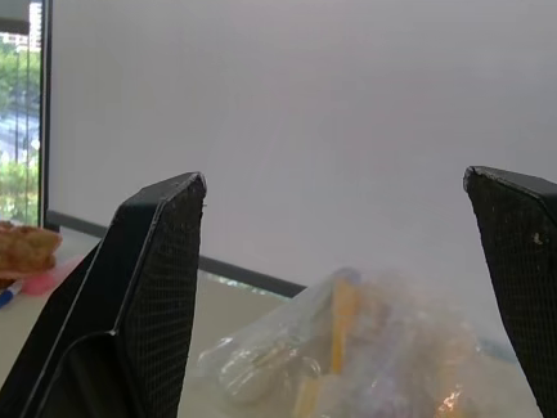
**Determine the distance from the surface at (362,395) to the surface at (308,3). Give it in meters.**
0.510m

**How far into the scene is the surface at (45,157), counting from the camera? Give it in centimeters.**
91.9cm

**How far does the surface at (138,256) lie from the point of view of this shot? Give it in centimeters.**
7.0cm

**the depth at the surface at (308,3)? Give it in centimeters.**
68.4cm

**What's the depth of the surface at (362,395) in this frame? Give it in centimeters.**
41.1cm

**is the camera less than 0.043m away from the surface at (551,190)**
No

